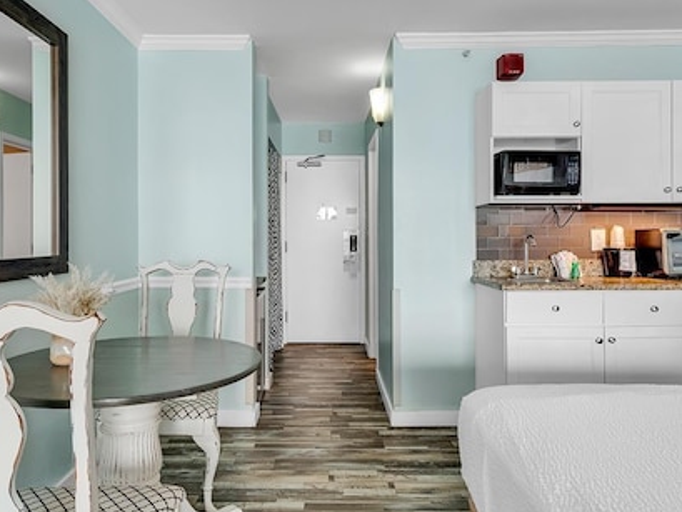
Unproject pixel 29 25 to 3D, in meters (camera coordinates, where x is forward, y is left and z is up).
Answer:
(2.08, 1.21, 0.89)

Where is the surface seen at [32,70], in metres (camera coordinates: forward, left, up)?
(2.14, 1.24, 0.74)

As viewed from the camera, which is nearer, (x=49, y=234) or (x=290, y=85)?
(x=49, y=234)

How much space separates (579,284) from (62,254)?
8.36 ft

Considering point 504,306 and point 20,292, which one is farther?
point 504,306

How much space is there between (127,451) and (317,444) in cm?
151

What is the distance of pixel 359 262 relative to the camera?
6.00 m

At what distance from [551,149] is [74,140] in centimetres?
265

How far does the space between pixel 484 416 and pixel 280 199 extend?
440cm

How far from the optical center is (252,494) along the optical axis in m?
2.60

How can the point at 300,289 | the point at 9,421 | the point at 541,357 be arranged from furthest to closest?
the point at 300,289 → the point at 541,357 → the point at 9,421

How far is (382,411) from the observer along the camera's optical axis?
12.7ft

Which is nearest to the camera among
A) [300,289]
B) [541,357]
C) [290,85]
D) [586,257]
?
[541,357]

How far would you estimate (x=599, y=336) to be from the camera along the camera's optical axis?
2981mm

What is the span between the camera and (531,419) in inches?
57.7

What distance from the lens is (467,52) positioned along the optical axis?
11.4 ft

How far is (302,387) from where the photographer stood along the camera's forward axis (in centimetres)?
441

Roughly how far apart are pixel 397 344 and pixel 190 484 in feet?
4.86

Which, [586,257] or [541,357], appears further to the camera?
[586,257]

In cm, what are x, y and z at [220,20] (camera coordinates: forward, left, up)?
(315, 70, 137)

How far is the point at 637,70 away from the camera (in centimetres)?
350

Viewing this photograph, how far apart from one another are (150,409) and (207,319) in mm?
1600

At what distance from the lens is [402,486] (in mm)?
2723
